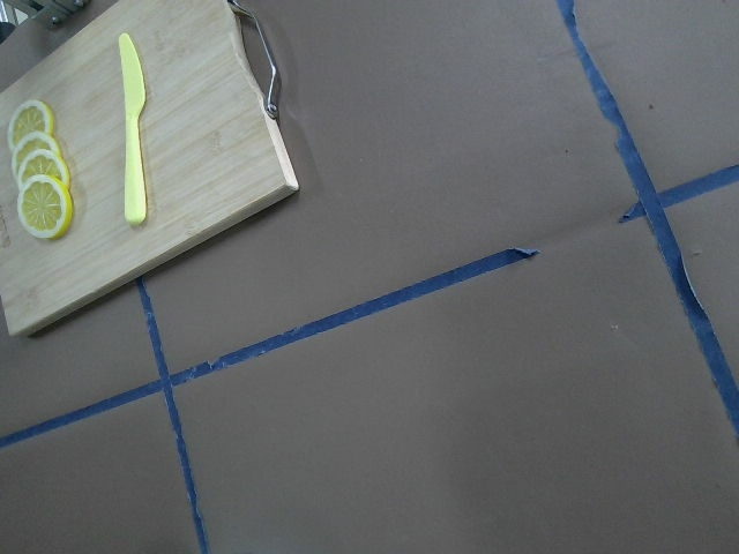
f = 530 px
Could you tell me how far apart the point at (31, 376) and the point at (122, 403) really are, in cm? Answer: 12.0 centimetres
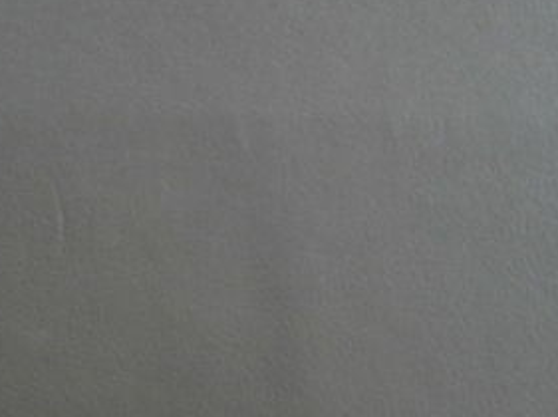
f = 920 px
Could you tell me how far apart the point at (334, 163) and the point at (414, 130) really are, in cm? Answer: 1.5 centimetres
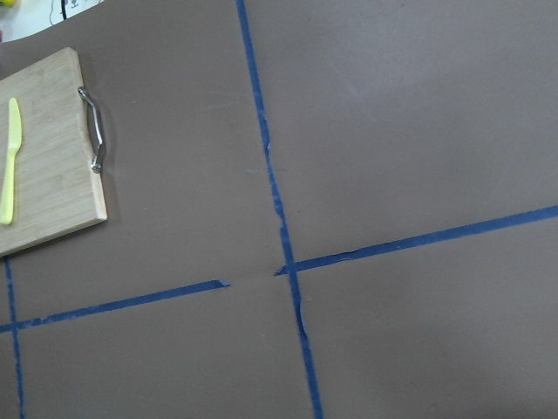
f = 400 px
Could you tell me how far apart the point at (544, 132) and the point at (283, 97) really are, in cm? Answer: 26.1 centimetres
